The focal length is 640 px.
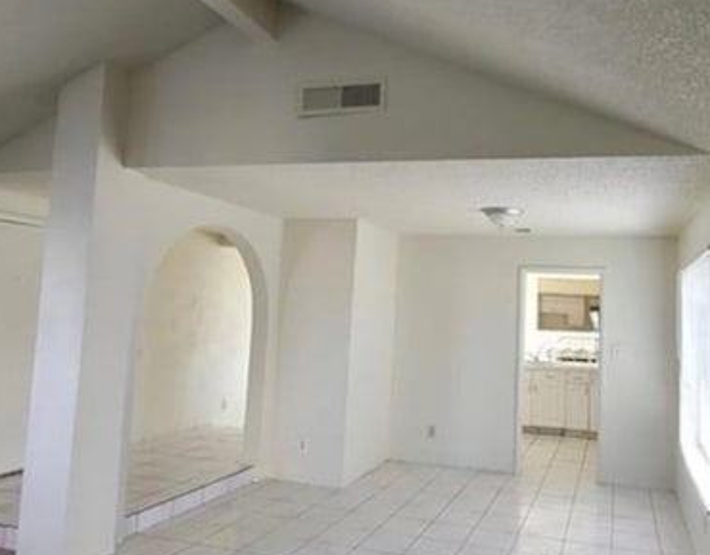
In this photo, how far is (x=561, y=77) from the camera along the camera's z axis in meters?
2.52

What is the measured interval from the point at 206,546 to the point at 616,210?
3.36 metres

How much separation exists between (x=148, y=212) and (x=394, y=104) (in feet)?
6.09

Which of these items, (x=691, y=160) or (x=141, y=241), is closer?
(x=691, y=160)

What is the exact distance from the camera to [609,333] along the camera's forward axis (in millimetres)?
5554

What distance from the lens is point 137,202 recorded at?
13.5 ft

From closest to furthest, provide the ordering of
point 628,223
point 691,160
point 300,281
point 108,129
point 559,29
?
point 559,29 < point 691,160 < point 108,129 < point 628,223 < point 300,281

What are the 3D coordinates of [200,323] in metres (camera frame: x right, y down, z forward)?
(-1.56, 0.45, 7.08)

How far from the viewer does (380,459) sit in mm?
6288

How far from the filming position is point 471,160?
3.04 meters

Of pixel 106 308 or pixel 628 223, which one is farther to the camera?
pixel 628 223

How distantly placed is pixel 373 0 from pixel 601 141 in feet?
3.89

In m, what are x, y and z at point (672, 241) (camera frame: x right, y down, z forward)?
(2.83, -0.32, 5.40)

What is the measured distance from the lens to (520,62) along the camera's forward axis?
8.43ft

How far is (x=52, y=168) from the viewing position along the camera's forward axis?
4.33m

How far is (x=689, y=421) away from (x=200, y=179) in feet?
12.2

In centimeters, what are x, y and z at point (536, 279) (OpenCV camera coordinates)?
(236, 2, 815)

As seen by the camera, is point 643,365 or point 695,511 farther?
point 643,365

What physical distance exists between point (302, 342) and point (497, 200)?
2.36 m

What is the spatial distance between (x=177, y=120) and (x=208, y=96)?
249 mm

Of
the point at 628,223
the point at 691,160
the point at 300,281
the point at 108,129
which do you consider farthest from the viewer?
the point at 300,281

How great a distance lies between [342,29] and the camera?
10.9 ft

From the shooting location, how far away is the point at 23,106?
14.0 ft
